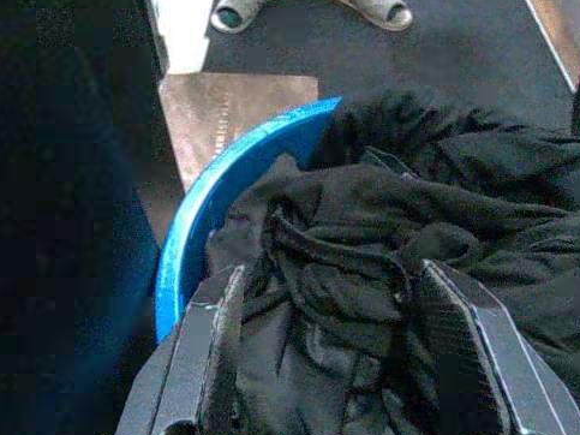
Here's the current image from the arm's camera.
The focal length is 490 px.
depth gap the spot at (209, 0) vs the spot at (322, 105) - 0.862m
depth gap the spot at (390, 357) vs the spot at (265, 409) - 0.045m
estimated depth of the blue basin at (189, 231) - 0.271m
